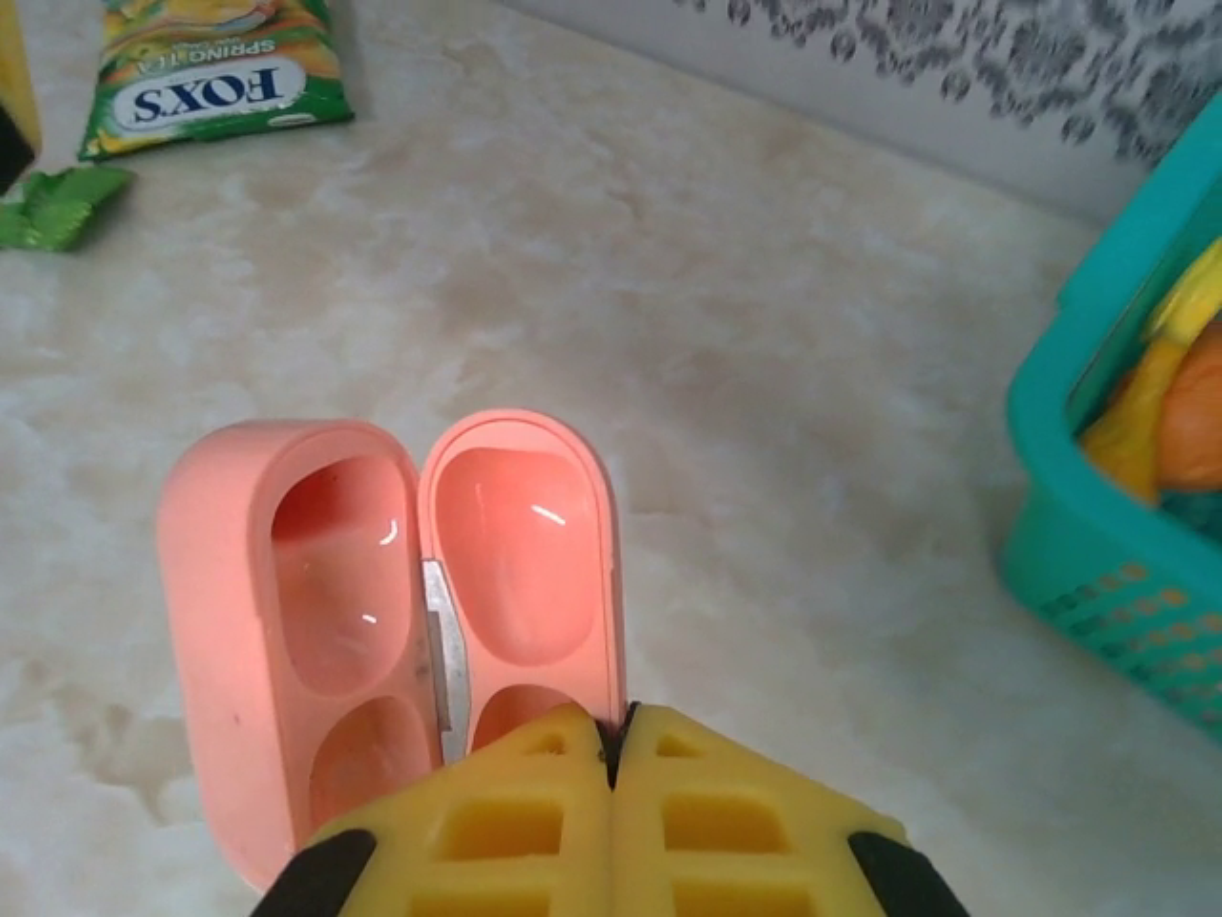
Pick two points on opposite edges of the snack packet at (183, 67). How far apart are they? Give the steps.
True size ≈ 12.6 cm
Endpoints: (96, 82), (333, 43)
Size in pixels = √((333 − 96)² + (82 − 43)²) = 240 px
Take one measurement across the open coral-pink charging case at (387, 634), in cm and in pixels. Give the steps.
True size ≈ 4.7 cm
Endpoints: (178, 666), (620, 600)
Size in pixels = √((620 − 178)² + (666 − 600)²) = 447 px
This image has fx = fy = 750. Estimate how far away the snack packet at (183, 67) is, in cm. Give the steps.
Distance = focal length × true size / size in pixels = 750 × 12.6 / 240 = 39.4 cm
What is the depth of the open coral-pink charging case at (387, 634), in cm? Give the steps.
Distance = focal length × true size / size in pixels = 750 × 4.7 / 447 = 7.9 cm
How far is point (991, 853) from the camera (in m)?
0.230
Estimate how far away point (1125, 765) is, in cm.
24.4
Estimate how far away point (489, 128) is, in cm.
40.9
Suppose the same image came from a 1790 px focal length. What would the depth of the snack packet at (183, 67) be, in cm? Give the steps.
Distance = focal length × true size / size in pixels = 1790 × 12.6 / 240 = 94.0 cm
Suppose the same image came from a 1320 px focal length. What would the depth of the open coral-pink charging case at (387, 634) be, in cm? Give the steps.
Distance = focal length × true size / size in pixels = 1320 × 4.7 / 447 = 13.9 cm
